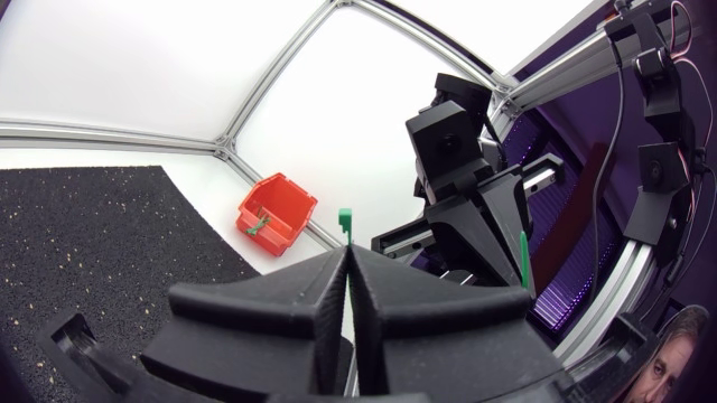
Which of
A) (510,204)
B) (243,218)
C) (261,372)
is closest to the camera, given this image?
(261,372)

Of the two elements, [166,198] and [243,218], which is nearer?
[166,198]

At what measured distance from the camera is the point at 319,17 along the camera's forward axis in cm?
78.1

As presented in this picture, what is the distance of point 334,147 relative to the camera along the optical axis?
82.8 centimetres

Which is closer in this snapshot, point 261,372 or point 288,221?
point 261,372

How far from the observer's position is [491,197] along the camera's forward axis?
0.457 ft

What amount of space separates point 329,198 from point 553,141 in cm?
267.1

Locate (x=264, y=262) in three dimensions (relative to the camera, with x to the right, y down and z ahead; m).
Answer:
(-0.183, 0.177, 0.521)

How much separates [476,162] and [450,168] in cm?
2.0

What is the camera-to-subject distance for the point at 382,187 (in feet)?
2.664

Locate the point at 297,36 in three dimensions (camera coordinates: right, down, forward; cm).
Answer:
(-18.2, -52.6, 79.4)

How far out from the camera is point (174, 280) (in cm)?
28.8

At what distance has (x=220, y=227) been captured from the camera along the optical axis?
20.01 inches

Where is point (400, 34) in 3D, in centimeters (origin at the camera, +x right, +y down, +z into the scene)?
(18.5, -52.3, 77.3)

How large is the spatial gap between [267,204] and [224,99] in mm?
379

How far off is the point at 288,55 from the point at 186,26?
1.399 ft

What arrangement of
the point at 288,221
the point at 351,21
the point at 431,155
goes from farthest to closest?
the point at 351,21 > the point at 288,221 > the point at 431,155

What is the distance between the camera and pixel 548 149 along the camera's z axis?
2.112 meters

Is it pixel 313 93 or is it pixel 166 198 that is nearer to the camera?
pixel 166 198

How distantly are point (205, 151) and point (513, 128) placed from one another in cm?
287.3

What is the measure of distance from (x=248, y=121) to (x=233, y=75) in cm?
20.7

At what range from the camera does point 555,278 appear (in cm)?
178.2

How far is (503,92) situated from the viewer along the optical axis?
26.79 inches
